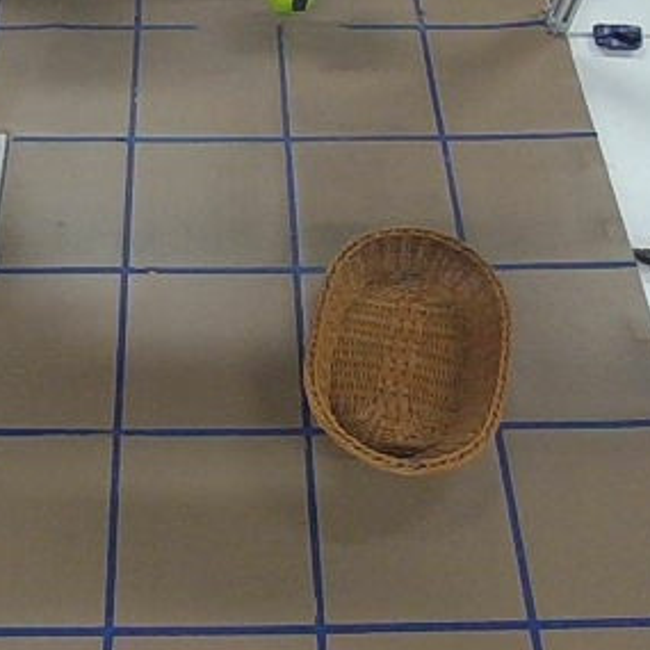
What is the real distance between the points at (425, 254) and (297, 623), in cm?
50.6
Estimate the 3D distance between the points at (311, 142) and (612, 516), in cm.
66.7
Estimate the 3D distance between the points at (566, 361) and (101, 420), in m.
0.61
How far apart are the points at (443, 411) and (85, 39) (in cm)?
83.7
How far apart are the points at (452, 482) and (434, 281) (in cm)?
27.5
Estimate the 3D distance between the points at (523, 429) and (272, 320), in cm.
34.8
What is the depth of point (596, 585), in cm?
96.5
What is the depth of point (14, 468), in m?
1.04
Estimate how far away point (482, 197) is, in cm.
124.4
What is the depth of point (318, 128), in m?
1.31
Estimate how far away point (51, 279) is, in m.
1.18
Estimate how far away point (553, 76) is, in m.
1.36
